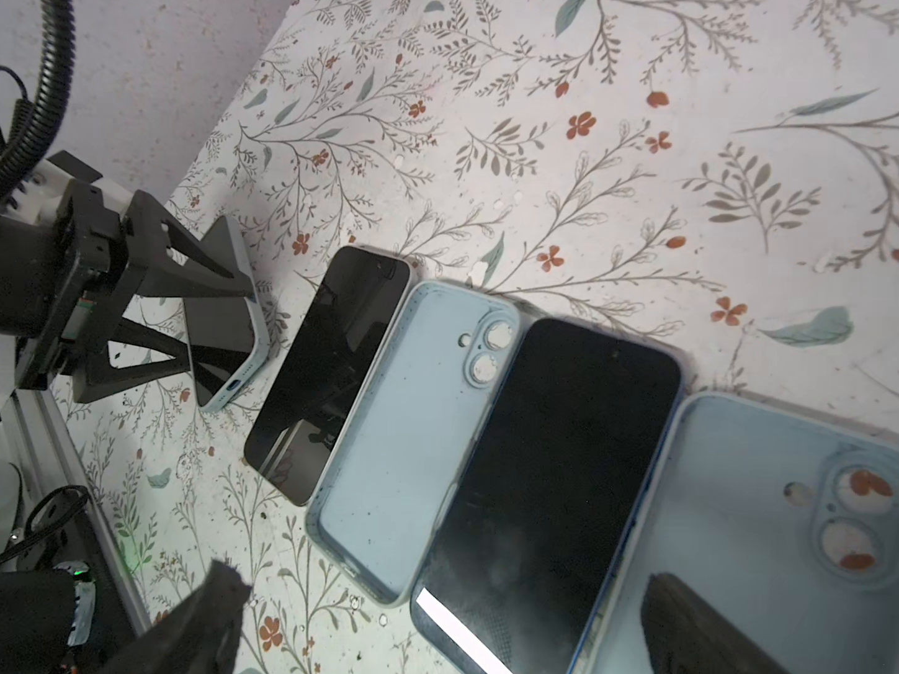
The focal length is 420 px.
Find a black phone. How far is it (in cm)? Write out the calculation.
Pixel: (531, 535)
Endpoints: (458, 483), (620, 550)
Size in the image = sqrt((620 - 458)**2 + (550 - 483)**2) = 175 px
Actual size ~ 7.1 cm
Depth = focal length * actual size / size in the image = 420 * 7.1 / 175 = 17.0 cm
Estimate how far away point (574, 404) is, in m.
0.18
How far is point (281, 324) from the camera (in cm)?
29.7
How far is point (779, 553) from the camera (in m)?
0.14
